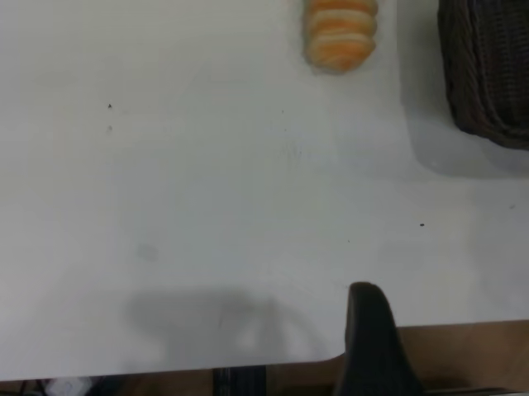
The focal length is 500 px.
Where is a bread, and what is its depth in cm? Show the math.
Location: (340, 28)
Opposite edges: (307, 36), (372, 36)
Apparent size = 372 - 307 = 65 px
True size ≈ 5.7 cm
Distance = focal length · true size / apparent size = 500 · 5.7 / 65 = 43.8 cm
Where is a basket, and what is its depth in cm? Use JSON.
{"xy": [471, 59], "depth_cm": 38.8}
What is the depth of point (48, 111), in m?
0.445
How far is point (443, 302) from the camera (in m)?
0.449
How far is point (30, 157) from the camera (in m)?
0.437
